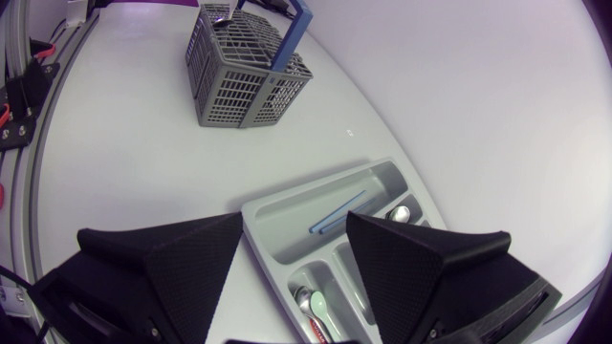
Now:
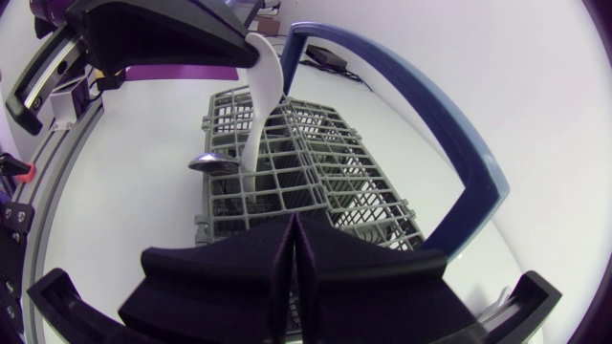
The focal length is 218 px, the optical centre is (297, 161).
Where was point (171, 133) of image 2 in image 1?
[153, 32]
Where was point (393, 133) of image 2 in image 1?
[313, 57]
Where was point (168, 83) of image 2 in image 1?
[146, 5]
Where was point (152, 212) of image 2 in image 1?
[144, 68]
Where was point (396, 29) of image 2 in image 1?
out of view
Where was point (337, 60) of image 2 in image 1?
[280, 2]
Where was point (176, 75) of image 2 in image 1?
[151, 0]
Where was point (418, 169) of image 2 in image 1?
[326, 80]
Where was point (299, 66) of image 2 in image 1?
[247, 2]
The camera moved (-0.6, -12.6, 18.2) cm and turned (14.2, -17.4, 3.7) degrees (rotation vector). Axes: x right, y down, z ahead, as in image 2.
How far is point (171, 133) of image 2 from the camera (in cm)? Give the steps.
In image 1: (153, 32)
Lens distortion: too large to triangulate
Estimated depth ~ 32.3 cm
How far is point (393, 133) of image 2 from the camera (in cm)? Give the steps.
In image 1: (313, 57)
Lens distortion: too large to triangulate
Estimated depth ~ 57.8 cm
